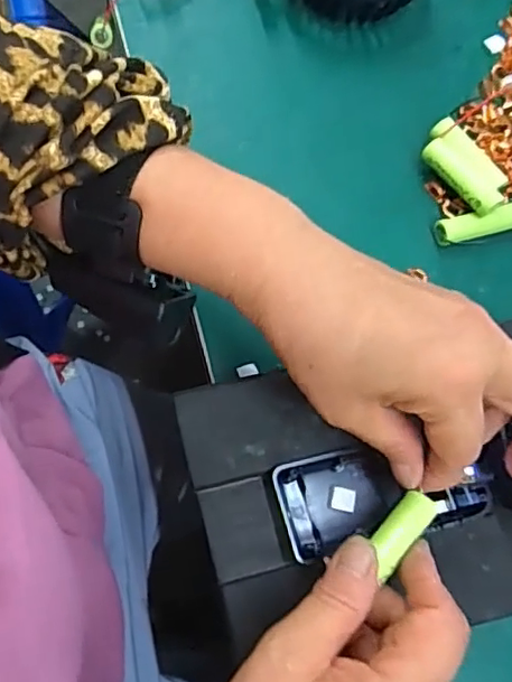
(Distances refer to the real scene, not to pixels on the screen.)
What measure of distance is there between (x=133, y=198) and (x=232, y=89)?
0.557 feet

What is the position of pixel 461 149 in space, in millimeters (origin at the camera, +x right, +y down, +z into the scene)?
(109, -107, 370)

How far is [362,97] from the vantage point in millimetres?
395

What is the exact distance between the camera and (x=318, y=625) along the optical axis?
246 mm

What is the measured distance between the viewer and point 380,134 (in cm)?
38.8

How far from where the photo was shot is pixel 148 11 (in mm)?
380

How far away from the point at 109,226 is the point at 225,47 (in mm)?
194

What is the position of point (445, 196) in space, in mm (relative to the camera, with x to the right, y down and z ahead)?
(103, -83, 378)

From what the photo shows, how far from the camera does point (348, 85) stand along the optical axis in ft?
1.305

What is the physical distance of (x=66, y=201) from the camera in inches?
10.02

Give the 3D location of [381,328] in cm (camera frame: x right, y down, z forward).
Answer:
(4.4, -0.5, 24.5)

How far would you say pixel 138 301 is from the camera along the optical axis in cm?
29.1

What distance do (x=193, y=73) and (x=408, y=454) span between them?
10.02 inches

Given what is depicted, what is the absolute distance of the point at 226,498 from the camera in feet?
1.024

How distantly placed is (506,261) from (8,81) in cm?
27.9

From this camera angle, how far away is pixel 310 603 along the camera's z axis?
10.02 inches
